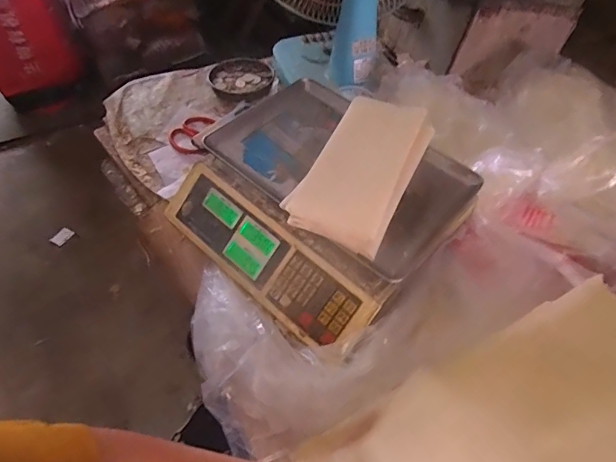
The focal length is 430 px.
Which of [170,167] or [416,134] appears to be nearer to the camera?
[416,134]

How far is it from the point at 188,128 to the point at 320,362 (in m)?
0.51

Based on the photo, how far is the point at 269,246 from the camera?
0.56 meters

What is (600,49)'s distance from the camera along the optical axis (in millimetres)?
1101

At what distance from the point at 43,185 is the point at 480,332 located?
1.41m

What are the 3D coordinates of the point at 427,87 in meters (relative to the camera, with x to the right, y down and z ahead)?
(0.203, -0.243, 0.721)

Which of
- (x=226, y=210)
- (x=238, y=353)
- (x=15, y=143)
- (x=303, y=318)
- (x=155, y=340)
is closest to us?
(x=238, y=353)

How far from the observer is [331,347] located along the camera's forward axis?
50.0 cm

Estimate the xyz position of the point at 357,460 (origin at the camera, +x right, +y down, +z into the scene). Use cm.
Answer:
(4.6, 21.4, 39.7)

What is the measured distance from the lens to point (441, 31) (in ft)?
2.75

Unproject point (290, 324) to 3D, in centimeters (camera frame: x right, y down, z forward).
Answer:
(-2.2, 11.8, 53.7)

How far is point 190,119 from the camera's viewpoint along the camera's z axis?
2.631 ft

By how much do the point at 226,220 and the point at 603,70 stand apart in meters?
1.11

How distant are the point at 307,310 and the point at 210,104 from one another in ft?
1.64

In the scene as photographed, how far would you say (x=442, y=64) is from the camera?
83.9 centimetres

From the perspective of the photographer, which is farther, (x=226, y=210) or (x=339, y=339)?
(x=226, y=210)

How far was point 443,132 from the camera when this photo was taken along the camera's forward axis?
64.6 cm

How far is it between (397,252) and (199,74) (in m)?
0.64

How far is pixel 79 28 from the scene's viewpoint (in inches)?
55.46

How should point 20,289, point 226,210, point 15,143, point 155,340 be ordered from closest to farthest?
point 226,210 < point 155,340 < point 20,289 < point 15,143

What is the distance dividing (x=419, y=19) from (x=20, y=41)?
4.205 feet

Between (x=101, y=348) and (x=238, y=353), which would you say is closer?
(x=238, y=353)

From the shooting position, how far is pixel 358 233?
0.49m
